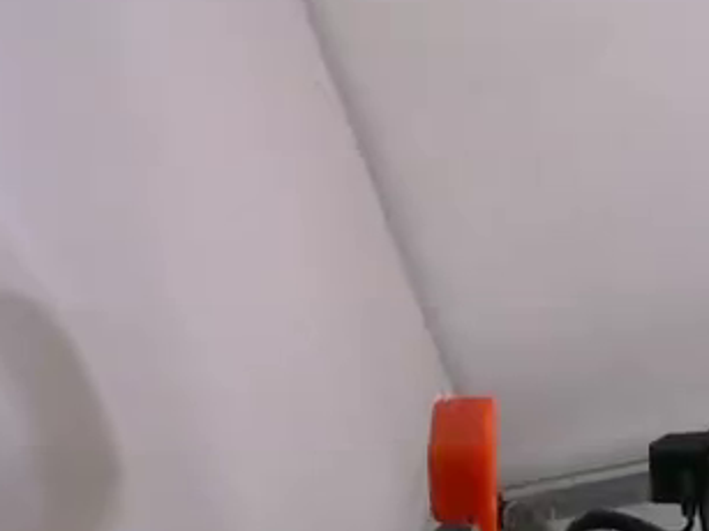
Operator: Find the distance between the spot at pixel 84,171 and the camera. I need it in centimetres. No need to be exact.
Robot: about 56cm
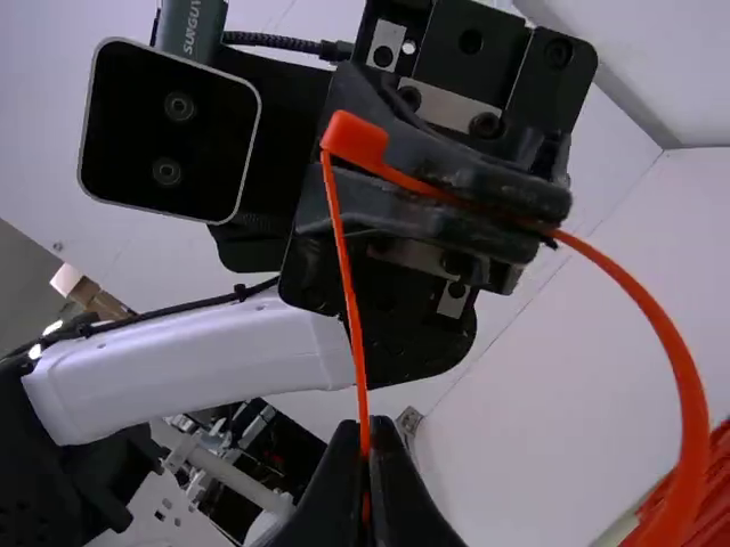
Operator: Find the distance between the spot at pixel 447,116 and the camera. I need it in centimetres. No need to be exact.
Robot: about 12cm
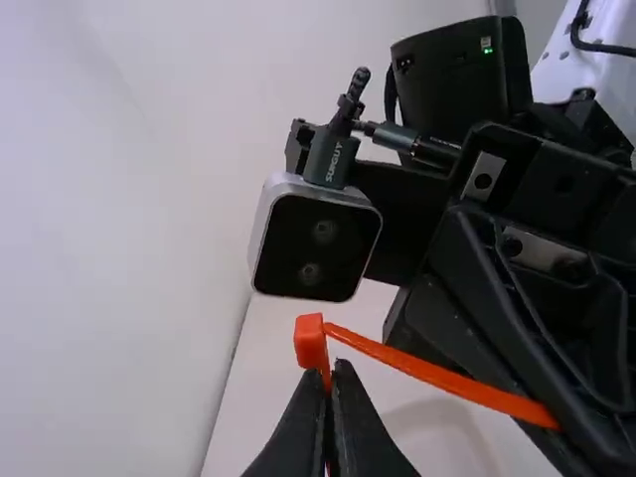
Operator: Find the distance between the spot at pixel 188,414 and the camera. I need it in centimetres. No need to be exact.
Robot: about 63cm
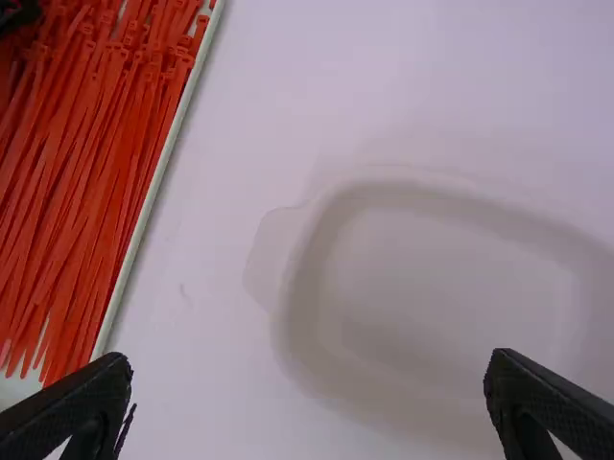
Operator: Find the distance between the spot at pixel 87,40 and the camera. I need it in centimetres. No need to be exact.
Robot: about 30cm
